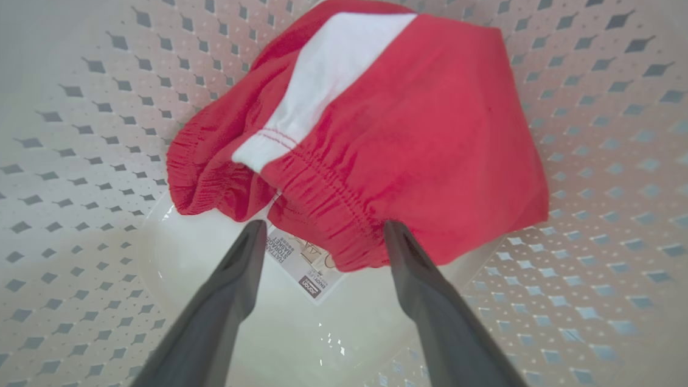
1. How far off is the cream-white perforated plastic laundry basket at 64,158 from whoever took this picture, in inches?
6
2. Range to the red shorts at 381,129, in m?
0.12
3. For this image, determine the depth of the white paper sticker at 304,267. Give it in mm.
237
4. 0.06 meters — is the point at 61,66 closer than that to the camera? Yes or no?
no
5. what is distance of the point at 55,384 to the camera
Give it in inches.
5
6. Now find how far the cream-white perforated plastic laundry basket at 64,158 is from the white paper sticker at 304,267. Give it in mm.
167
